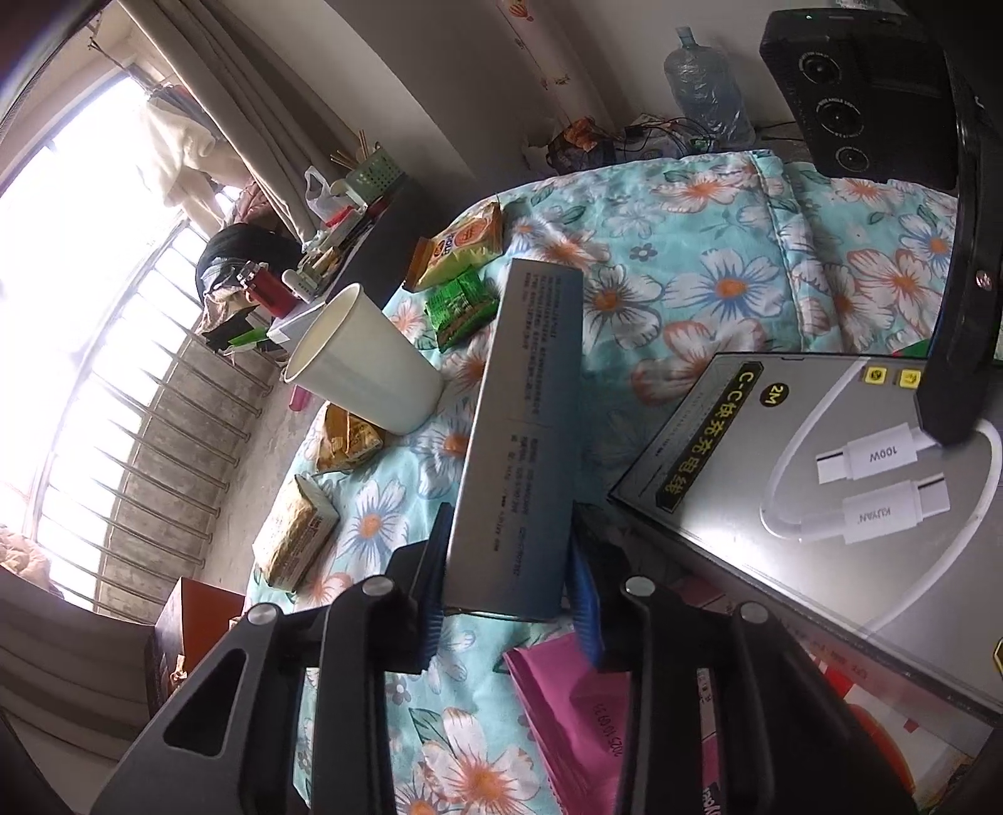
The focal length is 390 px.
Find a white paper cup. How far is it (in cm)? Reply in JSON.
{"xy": [367, 363], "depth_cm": 20.2}
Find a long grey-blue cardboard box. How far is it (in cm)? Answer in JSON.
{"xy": [523, 432], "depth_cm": 11.4}
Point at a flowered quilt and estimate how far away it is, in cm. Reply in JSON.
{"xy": [721, 263], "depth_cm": 18.2}
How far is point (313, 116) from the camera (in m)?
0.882
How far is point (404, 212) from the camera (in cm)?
97.7
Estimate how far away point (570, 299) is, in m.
0.139
